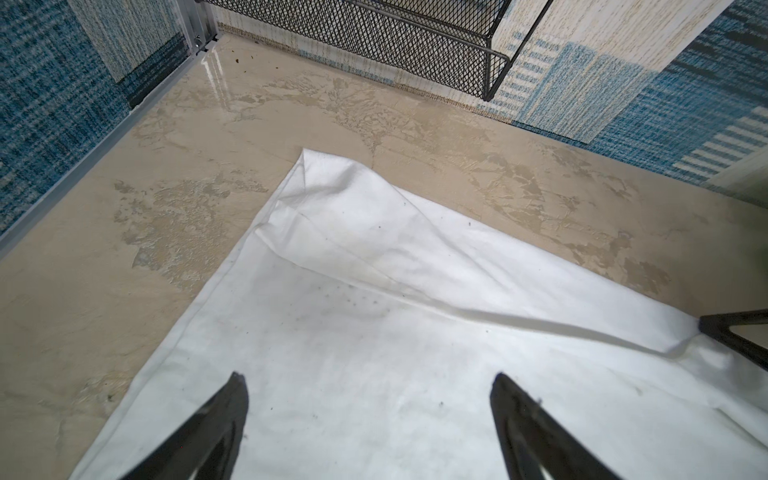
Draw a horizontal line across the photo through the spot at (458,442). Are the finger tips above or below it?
Above
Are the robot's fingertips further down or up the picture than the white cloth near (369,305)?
Down
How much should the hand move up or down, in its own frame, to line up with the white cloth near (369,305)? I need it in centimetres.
down: 7
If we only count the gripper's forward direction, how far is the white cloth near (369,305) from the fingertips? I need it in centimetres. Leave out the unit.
12
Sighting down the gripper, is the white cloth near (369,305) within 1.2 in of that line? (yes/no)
No
